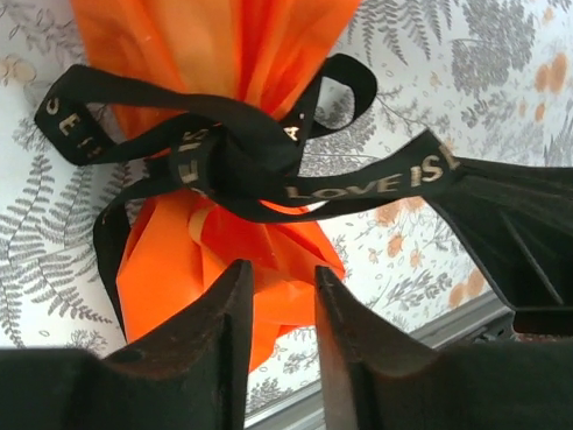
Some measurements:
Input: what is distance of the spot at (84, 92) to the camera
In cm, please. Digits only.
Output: 19.3
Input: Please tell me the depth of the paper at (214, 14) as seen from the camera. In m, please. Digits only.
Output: 0.192
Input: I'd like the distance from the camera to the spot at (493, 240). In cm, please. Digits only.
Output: 18.8
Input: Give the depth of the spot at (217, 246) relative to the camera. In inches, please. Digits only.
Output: 7.4
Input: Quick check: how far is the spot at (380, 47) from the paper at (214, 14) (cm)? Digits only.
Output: 18.5
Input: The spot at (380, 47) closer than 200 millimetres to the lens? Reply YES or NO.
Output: NO
